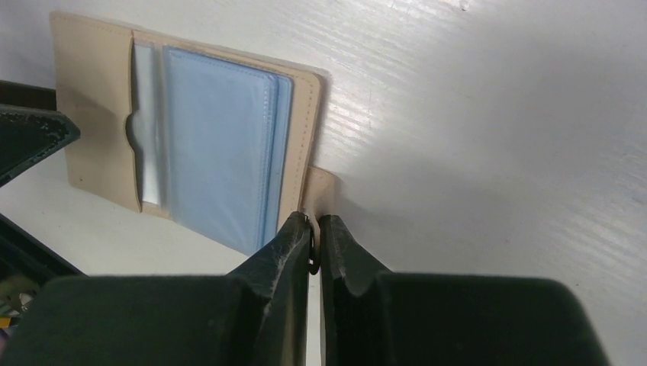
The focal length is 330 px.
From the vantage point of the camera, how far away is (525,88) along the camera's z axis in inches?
4.51

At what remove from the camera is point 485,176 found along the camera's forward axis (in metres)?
0.130

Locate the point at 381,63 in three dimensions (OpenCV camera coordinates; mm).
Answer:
(24, -46, 129)

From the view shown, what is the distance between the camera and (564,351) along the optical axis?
0.097 ft

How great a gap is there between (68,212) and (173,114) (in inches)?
6.01

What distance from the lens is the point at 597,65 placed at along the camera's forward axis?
0.345ft

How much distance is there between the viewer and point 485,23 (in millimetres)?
112

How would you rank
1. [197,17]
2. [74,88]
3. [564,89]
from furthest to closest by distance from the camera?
[74,88], [197,17], [564,89]

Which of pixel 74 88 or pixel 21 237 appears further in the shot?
pixel 21 237

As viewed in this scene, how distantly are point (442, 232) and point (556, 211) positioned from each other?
0.043 metres

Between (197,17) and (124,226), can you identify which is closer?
(197,17)

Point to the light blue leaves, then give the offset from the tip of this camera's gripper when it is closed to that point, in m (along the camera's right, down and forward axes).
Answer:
(221,145), offset (-0.047, -0.036, 0.014)

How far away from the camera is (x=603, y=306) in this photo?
13.1 centimetres

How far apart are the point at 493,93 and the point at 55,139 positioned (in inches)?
7.66

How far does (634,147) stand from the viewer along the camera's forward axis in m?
0.109

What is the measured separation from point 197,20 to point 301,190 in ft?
0.303

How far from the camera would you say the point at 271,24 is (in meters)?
0.139

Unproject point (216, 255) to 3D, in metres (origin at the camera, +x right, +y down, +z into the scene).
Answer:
(-0.064, 0.045, 0.202)
